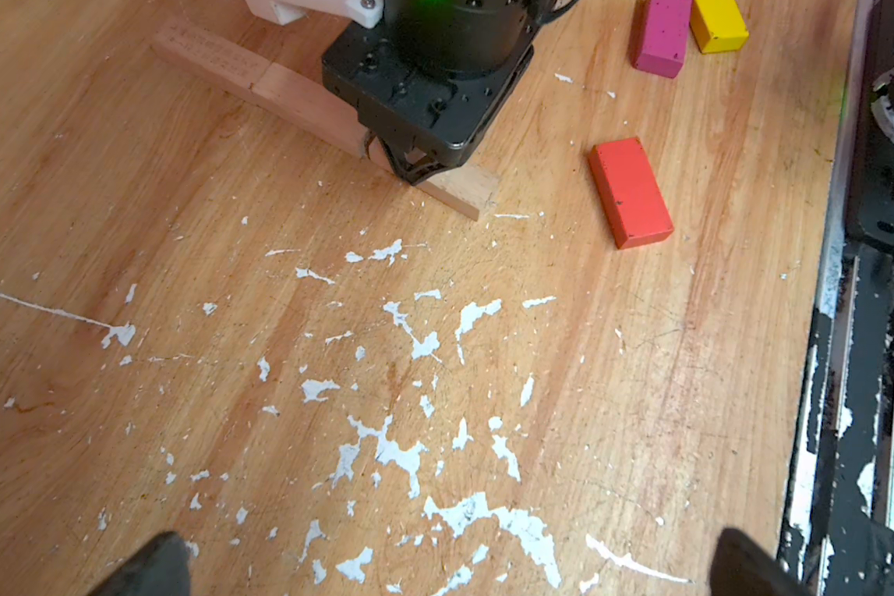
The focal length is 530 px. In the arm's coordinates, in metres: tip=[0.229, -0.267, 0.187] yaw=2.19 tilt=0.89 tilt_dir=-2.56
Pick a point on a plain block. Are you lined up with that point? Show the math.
Plain block: pixel (661, 39)
Going straight down, the gripper lands at: (435, 526)
Offset right in the image ≈ 0.148 m
Offset up in the image ≈ 0.274 m
Image right, in the arm's axes = (cos(yaw), sin(yaw)) = (cos(2.19), sin(2.19)) = (-0.580, 0.814)
Image up, in the arm's axes = (-sin(yaw), cos(yaw)) = (-0.814, -0.580)
Move = offset right * image right + offset up * image up = 0.148 * (-0.580, 0.814) + 0.274 * (-0.814, -0.580) = (-0.309, -0.038) m
New position = tip + move = (0.229, -0.267) + (-0.309, -0.038) = (-0.080, -0.305) m
Distance to move = sqrt((-0.309)^2 + (-0.038)^2) = 0.311 m
Lined up (within 0.02 m)? 0.311 >= 0.02, so no
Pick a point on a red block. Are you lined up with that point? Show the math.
Red block: pixel (635, 208)
Going straight down, the gripper lands at: (435, 526)
Offset right in the image ≈ 0.114 m
Offset up in the image ≈ 0.155 m
Image right, in the arm's axes = (cos(yaw), sin(yaw)) = (cos(2.19), sin(2.19)) = (-0.580, 0.814)
Image up, in the arm's axes = (-sin(yaw), cos(yaw)) = (-0.814, -0.580)
Move = offset right * image right + offset up * image up = 0.114 * (-0.580, 0.814) + 0.155 * (-0.814, -0.580) = (-0.192, 0.003) m
New position = tip + move = (0.229, -0.267) + (-0.192, 0.003) = (0.037, -0.264) m
Distance to move = sqrt((-0.192)^2 + 0.003^2) = 0.192 m
Lined up (within 0.02 m)? 0.192 >= 0.02, so no
